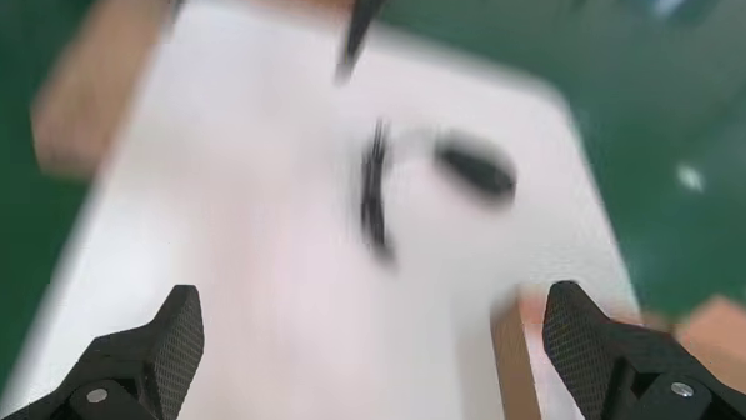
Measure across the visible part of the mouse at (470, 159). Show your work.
Actual size ≈ 9.7 cm
Endpoints: (442, 138), (514, 192)
Apparent size = √((514 − 442)² + (192 − 138)²) = 90 px
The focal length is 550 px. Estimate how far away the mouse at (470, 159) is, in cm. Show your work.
Distance from the camera = focal length × actual size / apparent size = 550 × 9.7 / 90 = 59.3 cm
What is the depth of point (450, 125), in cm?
60.9
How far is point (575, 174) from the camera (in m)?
0.652
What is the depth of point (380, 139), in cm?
54.5
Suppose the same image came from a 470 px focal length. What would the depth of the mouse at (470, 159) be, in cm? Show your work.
Distance from the camera = focal length × actual size / apparent size = 470 × 9.7 / 90 = 50.7 cm
